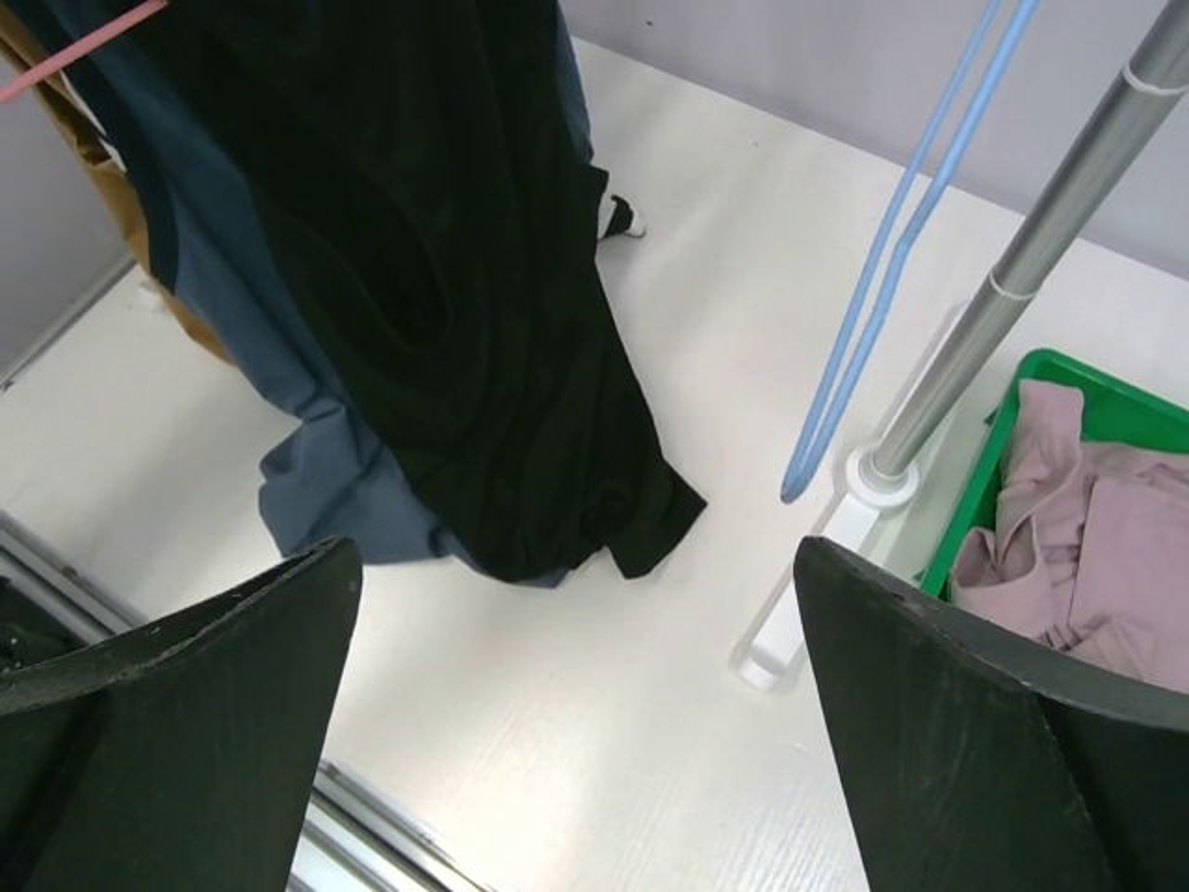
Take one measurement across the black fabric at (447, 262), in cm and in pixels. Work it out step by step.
Actual size ≈ 22.9 cm
Edge pixels: (322, 342), (594, 170)
Apparent size = √((594 - 322)² + (342 - 170)²) = 322 px
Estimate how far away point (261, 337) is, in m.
0.49
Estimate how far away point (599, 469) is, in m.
0.53
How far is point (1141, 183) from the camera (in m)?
0.60
